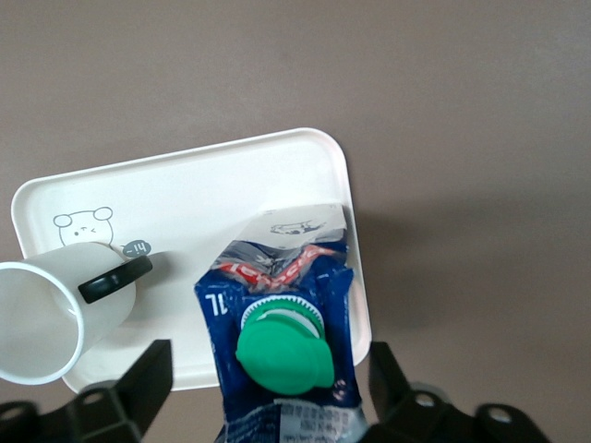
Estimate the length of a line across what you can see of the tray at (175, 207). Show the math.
Real span ≈ 21.9 cm
Opposite edges: (173, 153), (210, 386)
Span in the image = √((210 − 173)² + (386 − 153)²) = 236 px
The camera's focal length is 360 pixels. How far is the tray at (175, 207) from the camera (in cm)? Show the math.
Distance = focal length × real span / span in the image = 360 × 21.9 / 236 = 33.4 cm
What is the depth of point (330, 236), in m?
0.194
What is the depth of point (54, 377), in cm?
25.9
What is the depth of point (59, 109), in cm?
31.4
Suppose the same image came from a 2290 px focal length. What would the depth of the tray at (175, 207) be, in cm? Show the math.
Distance = focal length × real span / span in the image = 2290 × 21.9 / 236 = 212.5 cm
